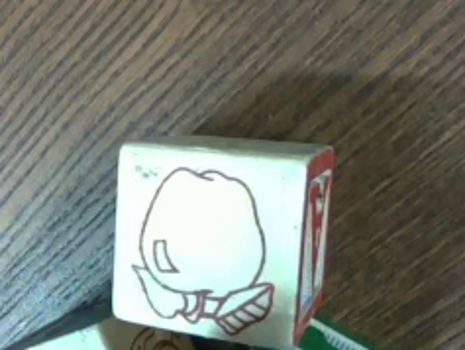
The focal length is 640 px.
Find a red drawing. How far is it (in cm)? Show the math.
Location: (201, 240)
Edge pixels: (196, 321), (223, 176)
Span in pixels = sqrt((223 - 196)^2 + (321 - 176)^2) = 147 px
Physical span: about 2.3 cm
Distance from the camera = focal length * physical span / span in pixels = 640 * 2.3 / 147 = 10.0 cm
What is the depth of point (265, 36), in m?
0.122
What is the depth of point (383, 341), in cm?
11.9
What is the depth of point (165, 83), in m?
0.130
